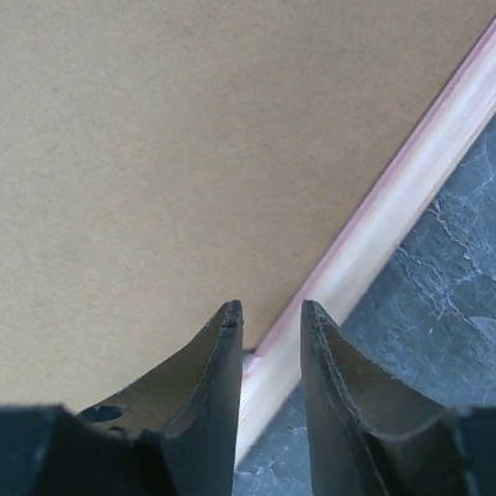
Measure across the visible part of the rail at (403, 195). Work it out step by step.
Physical size ≈ 1.8 cm
Edge pixels: (379, 178), (422, 209)
Size in the image = √((422 − 379)² + (209 − 178)²) = 53 px
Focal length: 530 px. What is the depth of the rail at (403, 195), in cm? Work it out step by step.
Distance from the camera = focal length × physical size ÷ size in the image = 530 × 1.8 ÷ 53 = 18.0 cm
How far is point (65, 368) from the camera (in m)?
0.183
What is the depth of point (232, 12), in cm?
17.0
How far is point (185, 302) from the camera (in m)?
0.182
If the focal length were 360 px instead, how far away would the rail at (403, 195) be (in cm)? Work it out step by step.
Distance from the camera = focal length × physical size ÷ size in the image = 360 × 1.8 ÷ 53 = 12.2 cm
